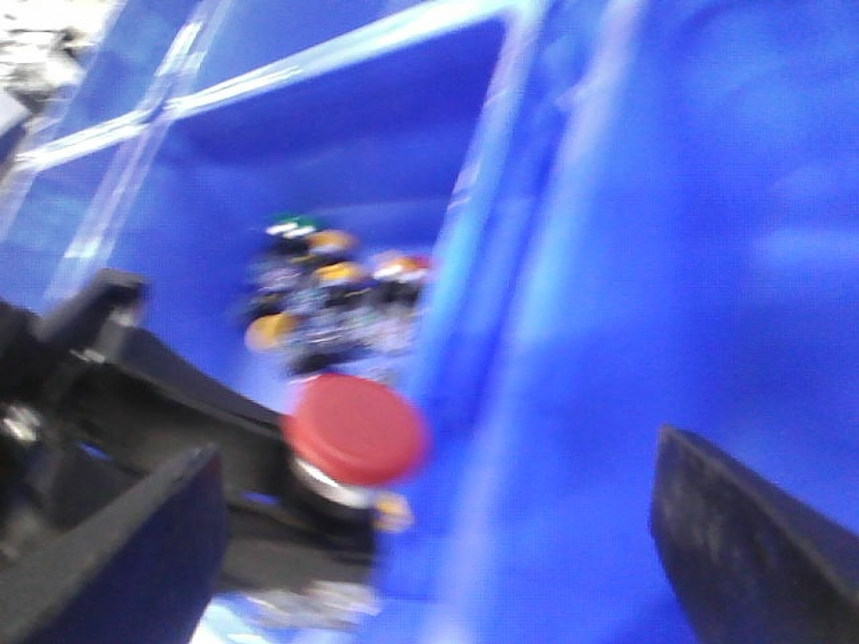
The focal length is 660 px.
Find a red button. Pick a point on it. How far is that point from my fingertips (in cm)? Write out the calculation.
Where the fingertips would meet: at (442, 487), depth ≈ 11.7 cm
Red button: at (353, 428), depth ≈ 17.3 cm
Forward = object depth - fingertip depth = 17.3 - 11.7 = 5.6 cm
Right of the fingertips ≈ -2.2 cm
Down from the fingertips ≈ 0.0 cm
Straight-line distance = √(forward² + right² + down²) = √(5.6² + (-2.2)² + 0.0²) = 6.0 cm
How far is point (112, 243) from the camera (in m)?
0.58
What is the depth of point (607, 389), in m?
0.25
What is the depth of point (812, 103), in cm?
31.3
